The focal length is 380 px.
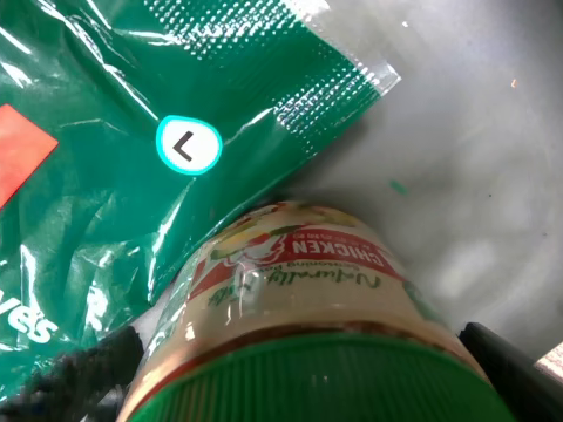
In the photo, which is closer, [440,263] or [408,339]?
[408,339]

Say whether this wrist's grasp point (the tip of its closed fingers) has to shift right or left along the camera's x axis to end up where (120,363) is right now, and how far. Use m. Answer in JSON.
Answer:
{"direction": "left", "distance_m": 0.038}

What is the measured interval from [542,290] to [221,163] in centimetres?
15.3

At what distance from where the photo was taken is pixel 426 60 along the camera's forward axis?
126 mm

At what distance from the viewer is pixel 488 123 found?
0.137 m

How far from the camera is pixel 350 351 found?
0.060 metres

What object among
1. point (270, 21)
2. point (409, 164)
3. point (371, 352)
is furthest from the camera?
point (409, 164)

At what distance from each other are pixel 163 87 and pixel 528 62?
0.124m

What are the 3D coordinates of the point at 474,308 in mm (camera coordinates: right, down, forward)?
(87, 44, 166)

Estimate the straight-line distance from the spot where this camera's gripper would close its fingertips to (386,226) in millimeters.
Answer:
70

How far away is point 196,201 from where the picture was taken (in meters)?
0.118

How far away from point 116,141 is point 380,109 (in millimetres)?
85

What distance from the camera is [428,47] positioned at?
125mm

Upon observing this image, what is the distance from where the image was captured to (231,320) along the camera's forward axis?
7.0 cm

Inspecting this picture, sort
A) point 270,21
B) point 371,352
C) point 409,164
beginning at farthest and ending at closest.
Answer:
point 409,164, point 270,21, point 371,352

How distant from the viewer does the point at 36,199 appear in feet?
0.385

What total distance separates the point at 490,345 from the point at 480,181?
0.085 meters

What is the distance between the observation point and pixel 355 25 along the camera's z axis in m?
0.118

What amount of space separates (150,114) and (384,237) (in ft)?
0.310

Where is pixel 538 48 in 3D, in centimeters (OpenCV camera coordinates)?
(9.1, -5.8, 12.9)

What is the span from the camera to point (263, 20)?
10.3 centimetres

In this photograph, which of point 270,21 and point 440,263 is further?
point 440,263

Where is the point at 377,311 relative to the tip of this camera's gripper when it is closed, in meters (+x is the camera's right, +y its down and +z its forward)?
(0.013, -0.016, -0.026)

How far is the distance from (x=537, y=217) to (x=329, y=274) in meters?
0.124

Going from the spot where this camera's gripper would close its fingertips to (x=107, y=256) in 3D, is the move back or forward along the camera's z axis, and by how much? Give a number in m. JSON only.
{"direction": "forward", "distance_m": 0.029}

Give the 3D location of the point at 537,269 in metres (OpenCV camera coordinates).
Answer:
(0.114, 0.026, 0.161)

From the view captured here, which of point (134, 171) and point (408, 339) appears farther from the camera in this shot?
point (134, 171)
